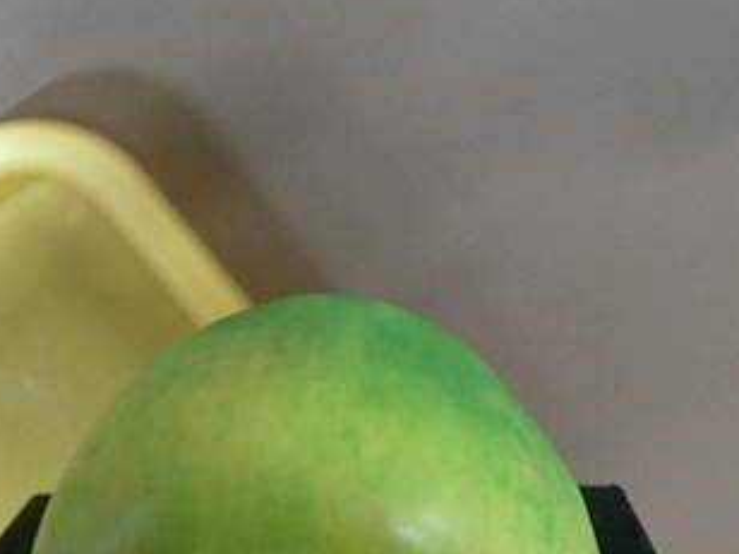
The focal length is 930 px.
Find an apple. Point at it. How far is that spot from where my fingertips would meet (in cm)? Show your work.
Where the fingertips would meet: at (328, 514), depth: about 16.4 cm
Apple: at (317, 538), depth: about 10.7 cm
Forward = object depth - fingertip depth = 10.7 - 16.4 = -5.7 cm
Right of the fingertips: about 0.3 cm
Down from the fingertips: about -1.8 cm
Straight-line distance = sqrt(forward^2 + right^2 + down^2) = sqrt((-5.7)^2 + 0.3^2 + (-1.8)^2) = 6.0 cm
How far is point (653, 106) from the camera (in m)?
0.295
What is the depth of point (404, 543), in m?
0.107
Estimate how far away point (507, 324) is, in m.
0.321
